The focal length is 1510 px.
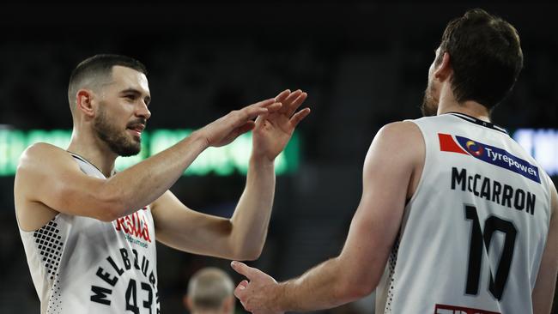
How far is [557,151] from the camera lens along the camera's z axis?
103 ft

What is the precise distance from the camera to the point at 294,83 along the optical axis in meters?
41.9

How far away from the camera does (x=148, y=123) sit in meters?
38.4

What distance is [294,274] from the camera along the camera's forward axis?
34.8 meters

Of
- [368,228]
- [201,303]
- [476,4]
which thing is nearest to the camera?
[368,228]

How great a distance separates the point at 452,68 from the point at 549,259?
1013 mm

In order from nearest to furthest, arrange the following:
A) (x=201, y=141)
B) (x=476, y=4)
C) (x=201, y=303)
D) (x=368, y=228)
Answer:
(x=368, y=228) < (x=201, y=141) < (x=201, y=303) < (x=476, y=4)

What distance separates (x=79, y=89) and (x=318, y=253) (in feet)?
90.1

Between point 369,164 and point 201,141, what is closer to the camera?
point 369,164

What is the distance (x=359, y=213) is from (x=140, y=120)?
2.81 meters

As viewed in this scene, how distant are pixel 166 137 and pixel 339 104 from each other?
6.89 metres

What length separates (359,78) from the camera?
42.7 m

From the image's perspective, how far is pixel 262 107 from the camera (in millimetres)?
8109

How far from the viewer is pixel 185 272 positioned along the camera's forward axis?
3036 cm

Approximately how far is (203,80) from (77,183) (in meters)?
35.2

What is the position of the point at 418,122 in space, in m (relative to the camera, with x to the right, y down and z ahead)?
(0.59, -0.15, 6.44)

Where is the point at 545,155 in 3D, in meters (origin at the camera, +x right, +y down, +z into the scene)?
(5.55, -0.03, 31.45)

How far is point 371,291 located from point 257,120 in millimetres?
2969

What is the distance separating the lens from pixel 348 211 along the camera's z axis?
3759cm

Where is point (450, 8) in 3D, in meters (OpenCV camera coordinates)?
(4.39, -3.82, 38.72)

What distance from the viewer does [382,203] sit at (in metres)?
6.07

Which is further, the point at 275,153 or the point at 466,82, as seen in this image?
the point at 275,153
